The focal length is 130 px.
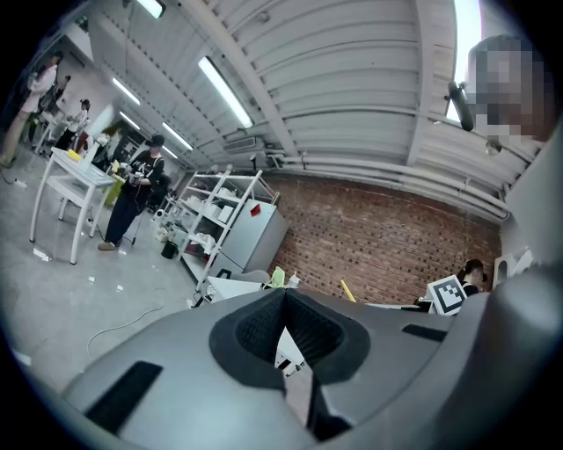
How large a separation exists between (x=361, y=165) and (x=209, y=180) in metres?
3.428

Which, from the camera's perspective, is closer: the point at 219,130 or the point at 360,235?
the point at 360,235

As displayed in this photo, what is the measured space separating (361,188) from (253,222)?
1743 mm

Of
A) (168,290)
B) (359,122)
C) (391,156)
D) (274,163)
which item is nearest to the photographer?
(168,290)

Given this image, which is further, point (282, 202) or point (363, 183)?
point (282, 202)

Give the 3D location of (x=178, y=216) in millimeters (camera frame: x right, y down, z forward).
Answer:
(-2463, -159, 2617)

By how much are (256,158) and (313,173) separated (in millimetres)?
1287

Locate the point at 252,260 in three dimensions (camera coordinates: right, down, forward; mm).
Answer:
(-392, 454, 1565)

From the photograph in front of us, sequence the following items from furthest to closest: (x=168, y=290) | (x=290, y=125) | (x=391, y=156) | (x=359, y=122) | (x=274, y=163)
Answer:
1. (x=274, y=163)
2. (x=290, y=125)
3. (x=391, y=156)
4. (x=359, y=122)
5. (x=168, y=290)

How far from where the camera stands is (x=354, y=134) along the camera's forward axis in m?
1.608

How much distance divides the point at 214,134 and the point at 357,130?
10.887ft

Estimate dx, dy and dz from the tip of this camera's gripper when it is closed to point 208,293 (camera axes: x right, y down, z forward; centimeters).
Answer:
(-62.9, 52.4, 81.7)

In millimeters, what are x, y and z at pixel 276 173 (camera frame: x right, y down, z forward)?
(-170, -1122, 2874)

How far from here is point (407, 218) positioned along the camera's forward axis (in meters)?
1.455

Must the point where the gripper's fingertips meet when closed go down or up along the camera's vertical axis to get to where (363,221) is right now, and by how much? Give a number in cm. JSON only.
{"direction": "up", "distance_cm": 7.5}

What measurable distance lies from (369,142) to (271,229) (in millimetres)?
1933

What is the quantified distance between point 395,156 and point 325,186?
1.228 m

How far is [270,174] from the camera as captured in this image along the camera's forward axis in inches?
116.38

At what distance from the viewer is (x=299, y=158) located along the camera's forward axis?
211.2 cm

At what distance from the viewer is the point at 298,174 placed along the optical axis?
8.510 feet

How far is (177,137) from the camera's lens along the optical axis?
2.907 meters

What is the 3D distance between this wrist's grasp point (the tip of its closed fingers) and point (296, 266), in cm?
184.2

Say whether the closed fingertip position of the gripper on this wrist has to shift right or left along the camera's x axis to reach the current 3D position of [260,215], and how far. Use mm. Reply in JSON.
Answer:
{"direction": "left", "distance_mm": 305}

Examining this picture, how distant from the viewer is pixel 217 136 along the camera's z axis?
114.93 inches

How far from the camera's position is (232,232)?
1756 millimetres

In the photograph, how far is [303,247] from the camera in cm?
193.9
